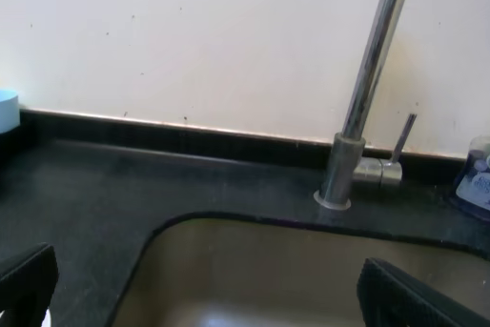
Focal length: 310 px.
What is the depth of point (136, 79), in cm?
48.3
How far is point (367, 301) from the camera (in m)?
0.093
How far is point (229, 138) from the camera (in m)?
0.488
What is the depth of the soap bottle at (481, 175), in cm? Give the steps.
True size ≈ 11.0 cm
Opposite edges: (481, 136), (481, 218)
Size in pixels = 218 - 136 = 82 px
Distance = focal length * true size / size in pixels = 310 * 11.0 / 82 = 41.6 cm
